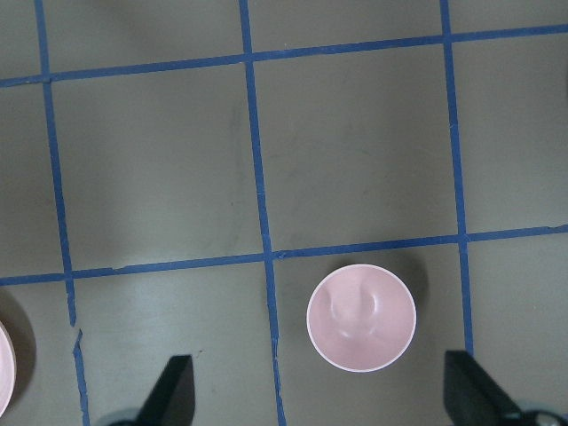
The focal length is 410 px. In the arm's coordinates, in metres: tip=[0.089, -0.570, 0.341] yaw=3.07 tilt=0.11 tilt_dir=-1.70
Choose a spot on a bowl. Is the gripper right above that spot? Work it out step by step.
Bowl: pixel (361, 310)
Going straight down, the gripper lands at: (296, 264)
Offset right in the image ≈ 0.076 m
Offset up in the image ≈ -0.056 m
Image right, in the arm's axes = (cos(yaw), sin(yaw)) = (cos(3.07), sin(3.07)) = (-0.997, 0.072)
Image up, in the arm's axes = (-sin(yaw), cos(yaw)) = (-0.072, -0.997)
Move = offset right · image right + offset up · image up = 0.076 · (-0.997, 0.072) + (-0.056) · (-0.072, -0.997) = (-0.072, 0.061) m
New position = tip + move = (0.089, -0.570) + (-0.072, 0.061) = (0.017, -0.509) m
Distance to move = √((-0.072)² + 0.061²) = 0.094 m
Lined up (within 0.02 m)? 0.094 ≥ 0.02, so no
